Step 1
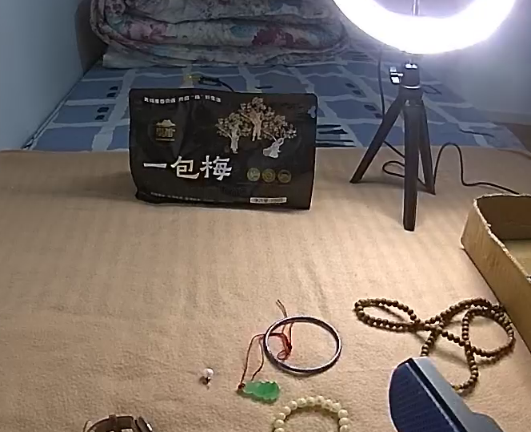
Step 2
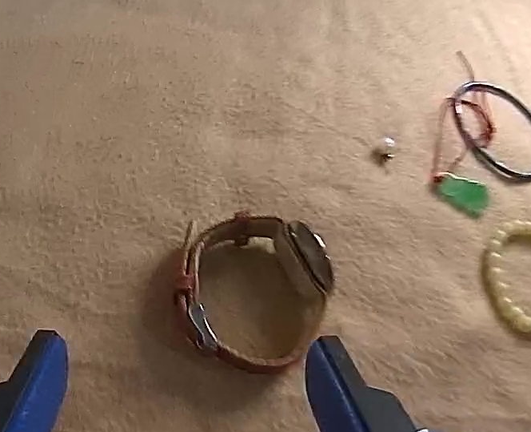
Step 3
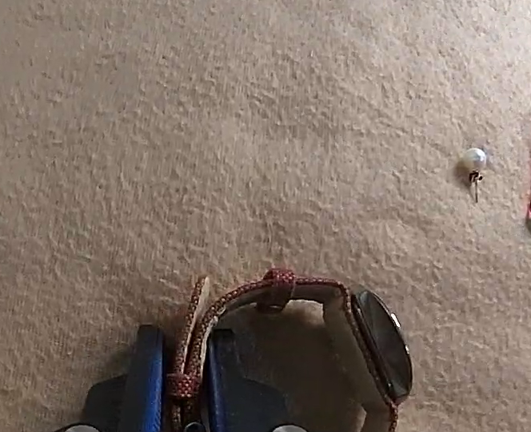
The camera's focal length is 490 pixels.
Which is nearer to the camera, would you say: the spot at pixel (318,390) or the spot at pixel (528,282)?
spot at pixel (318,390)
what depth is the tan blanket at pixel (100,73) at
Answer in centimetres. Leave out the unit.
14.5
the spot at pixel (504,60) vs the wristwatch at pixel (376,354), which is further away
spot at pixel (504,60)
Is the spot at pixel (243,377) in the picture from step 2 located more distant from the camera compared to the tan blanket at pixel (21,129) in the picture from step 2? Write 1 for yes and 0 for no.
0
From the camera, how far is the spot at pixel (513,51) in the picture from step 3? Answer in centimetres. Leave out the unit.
19.5
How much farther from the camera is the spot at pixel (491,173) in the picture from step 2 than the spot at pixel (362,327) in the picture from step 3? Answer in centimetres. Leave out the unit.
13.7
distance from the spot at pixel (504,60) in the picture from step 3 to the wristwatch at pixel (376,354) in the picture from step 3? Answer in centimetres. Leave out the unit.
14.9
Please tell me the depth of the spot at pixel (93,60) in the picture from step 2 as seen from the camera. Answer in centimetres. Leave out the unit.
22.7
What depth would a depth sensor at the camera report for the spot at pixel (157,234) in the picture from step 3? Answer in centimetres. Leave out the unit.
12.9
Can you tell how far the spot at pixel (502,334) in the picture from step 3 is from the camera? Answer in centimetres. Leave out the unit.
14.0
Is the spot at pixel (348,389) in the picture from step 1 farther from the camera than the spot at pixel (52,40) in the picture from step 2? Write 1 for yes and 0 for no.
1
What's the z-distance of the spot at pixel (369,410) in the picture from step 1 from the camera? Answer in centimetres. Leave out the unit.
37.0
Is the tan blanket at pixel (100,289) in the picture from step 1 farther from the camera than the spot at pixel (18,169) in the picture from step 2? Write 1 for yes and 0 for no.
1
